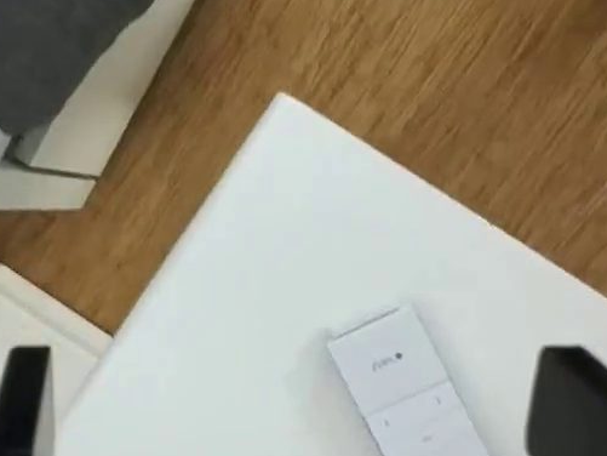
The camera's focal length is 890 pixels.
remote position in the image: (425, 426)
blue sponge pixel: no blue sponge in view
the spot at pixel (212, 90) depth (from camera): 106.2 cm
distance camera to the spot at pixel (107, 375): 42.7 cm
